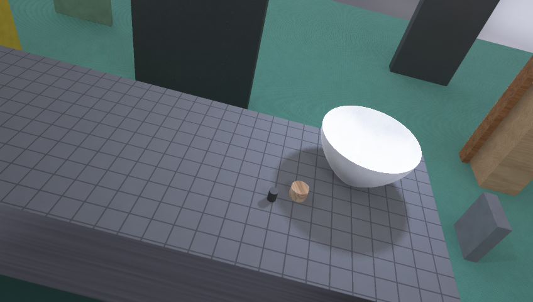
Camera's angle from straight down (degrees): 49 degrees
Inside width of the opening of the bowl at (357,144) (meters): 0.249 m
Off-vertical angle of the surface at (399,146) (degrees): 24 degrees
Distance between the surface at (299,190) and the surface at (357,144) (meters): 0.263 m
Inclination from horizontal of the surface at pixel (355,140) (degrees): 54 degrees
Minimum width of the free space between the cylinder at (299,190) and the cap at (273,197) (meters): 0.036 m
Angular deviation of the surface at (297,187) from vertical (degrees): 90 degrees
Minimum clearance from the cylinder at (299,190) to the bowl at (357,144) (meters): 0.077 m
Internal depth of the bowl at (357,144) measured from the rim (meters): 0.134 m
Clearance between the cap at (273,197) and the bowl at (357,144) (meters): 0.146 m
